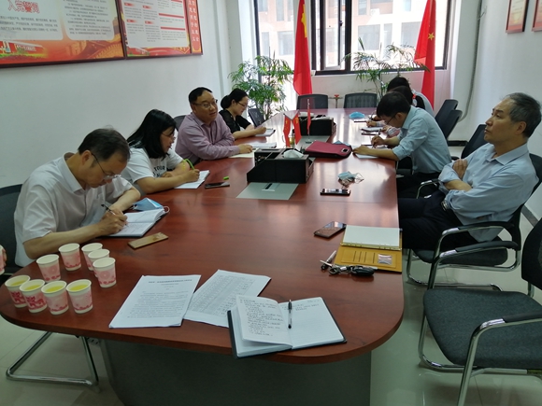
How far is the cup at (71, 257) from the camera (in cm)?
154.8
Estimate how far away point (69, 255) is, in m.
1.512
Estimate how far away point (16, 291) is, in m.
1.298
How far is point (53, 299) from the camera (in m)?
1.252
